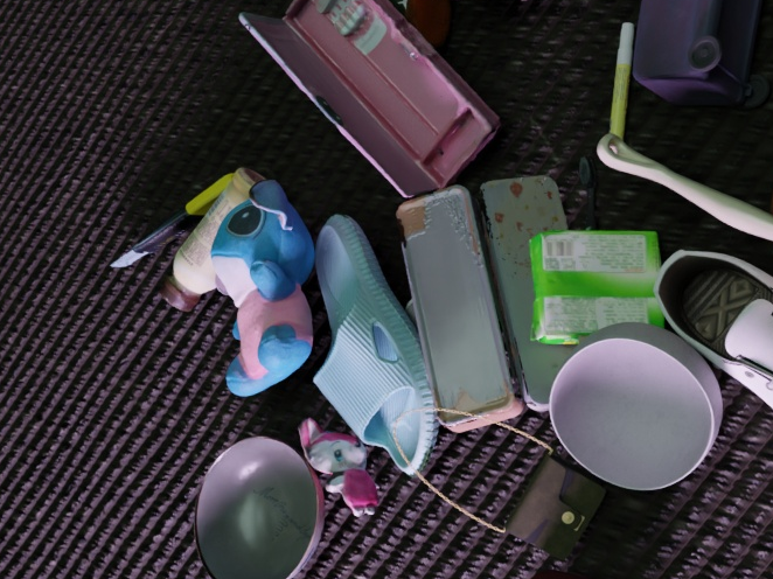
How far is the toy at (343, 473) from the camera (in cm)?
99.1
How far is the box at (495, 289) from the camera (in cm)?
93.6
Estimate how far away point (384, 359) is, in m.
0.960
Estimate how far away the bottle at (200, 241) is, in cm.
113.3
